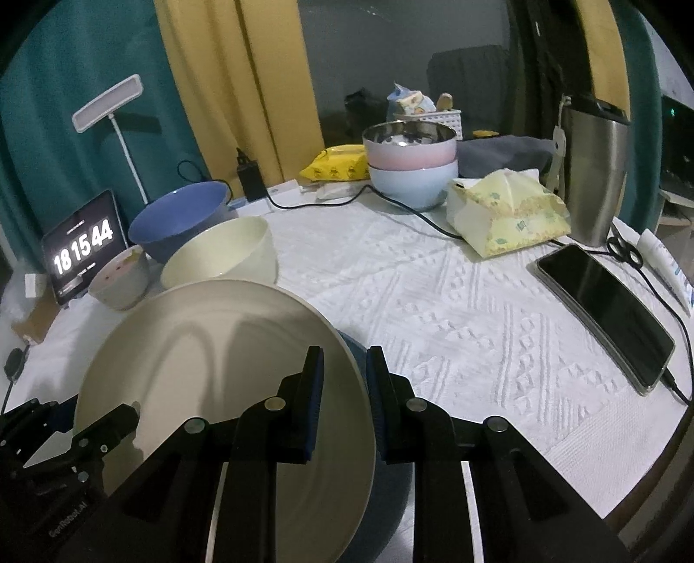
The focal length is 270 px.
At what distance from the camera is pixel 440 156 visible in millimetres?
261

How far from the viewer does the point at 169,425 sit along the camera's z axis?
0.131 meters

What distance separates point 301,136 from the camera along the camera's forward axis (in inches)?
16.93

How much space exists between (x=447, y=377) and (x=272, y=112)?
0.460 metres

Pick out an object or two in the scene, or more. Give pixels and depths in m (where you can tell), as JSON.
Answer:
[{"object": "blue plate", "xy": [391, 490]}, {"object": "worktop", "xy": [456, 329], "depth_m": 0.183}, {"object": "wide cream ceramic plate", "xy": [208, 368], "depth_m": 0.158}]

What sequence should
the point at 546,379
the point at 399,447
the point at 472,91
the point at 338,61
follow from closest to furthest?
the point at 399,447, the point at 546,379, the point at 338,61, the point at 472,91

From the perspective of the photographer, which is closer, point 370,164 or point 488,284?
point 488,284

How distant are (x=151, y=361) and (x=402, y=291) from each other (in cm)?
21.3

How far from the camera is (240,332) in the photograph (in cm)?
16.5

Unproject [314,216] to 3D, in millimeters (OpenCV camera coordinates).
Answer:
(-43, -98, 386)

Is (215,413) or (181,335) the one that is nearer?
(215,413)

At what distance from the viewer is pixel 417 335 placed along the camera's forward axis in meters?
0.188

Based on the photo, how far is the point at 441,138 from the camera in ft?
0.933

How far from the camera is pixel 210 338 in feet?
0.550

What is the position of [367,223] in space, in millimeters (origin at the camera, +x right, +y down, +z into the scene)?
(30, -76, 336)

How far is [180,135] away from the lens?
0.412 meters

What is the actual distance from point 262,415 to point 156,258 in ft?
1.137

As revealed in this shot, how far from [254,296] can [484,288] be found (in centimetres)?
18.2
